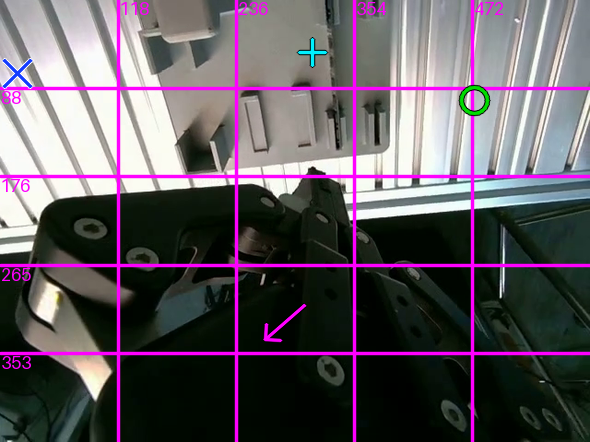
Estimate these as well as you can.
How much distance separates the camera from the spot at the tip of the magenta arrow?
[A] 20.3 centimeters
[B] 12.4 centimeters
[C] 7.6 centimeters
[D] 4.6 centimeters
C
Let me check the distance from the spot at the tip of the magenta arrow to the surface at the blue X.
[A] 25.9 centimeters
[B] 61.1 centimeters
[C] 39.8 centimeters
C
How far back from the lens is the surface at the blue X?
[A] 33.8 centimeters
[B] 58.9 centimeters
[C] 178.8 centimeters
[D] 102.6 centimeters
A
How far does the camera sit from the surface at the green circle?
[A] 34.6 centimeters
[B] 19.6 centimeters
A
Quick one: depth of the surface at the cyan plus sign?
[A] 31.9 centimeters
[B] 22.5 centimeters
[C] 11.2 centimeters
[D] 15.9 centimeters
A
